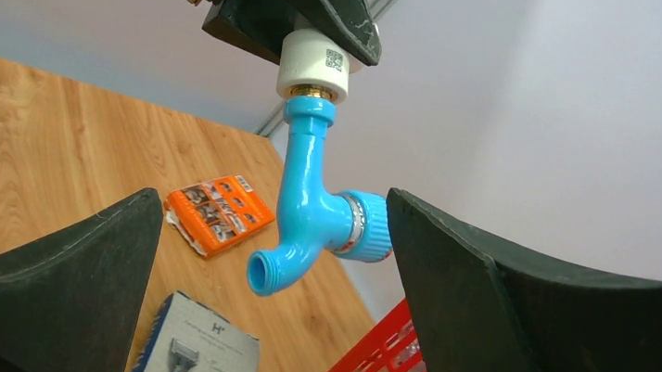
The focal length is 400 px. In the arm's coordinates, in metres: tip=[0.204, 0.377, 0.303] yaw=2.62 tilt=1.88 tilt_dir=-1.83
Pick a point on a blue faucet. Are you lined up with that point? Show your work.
Blue faucet: pixel (337, 224)
Going straight down, the gripper lands: below the picture
Offset right in the picture ≈ 0.042 m
Offset up in the picture ≈ 0.021 m
Picture right, in the arm's axes = (cos(yaw), sin(yaw)) = (cos(2.62), sin(2.62)) = (-0.867, 0.498)
Picture up, in the arm's axes = (-sin(yaw), cos(yaw)) = (-0.498, -0.867)
Move = offset right * picture right + offset up * picture up = 0.042 * (-0.867, 0.498) + 0.021 * (-0.498, -0.867) = (-0.047, 0.003) m
Target = tip + move = (0.204, 0.377) + (-0.047, 0.003) = (0.157, 0.380) m
Distance to move = sqrt((-0.047)^2 + 0.003^2) = 0.047 m
Lined up (within 0.02 m)? 0.047 >= 0.02, so no
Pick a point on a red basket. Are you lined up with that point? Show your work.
Red basket: pixel (389, 339)
Going straight down, the gripper lands: below the picture
Offset right in the picture ≈ 0.033 m
Offset up in the picture ≈ -0.054 m, after correcting for the viewing angle (in raw pixels, the point is above the landing spot)
Picture right, in the arm's axes = (cos(yaw), sin(yaw)) = (cos(2.62), sin(2.62)) = (-0.867, 0.498)
Picture up, in the arm's axes = (-sin(yaw), cos(yaw)) = (-0.498, -0.867)
Move = offset right * picture right + offset up * picture up = 0.033 * (-0.867, 0.498) + (-0.054) * (-0.498, -0.867) = (-0.002, 0.063) m
Target = tip + move = (0.204, 0.377) + (-0.002, 0.063) = (0.202, 0.440) m
Distance to move = sqrt((-0.002)^2 + 0.063^2) = 0.063 m
Lined up (within 0.02 m)? 0.063 >= 0.02, so no
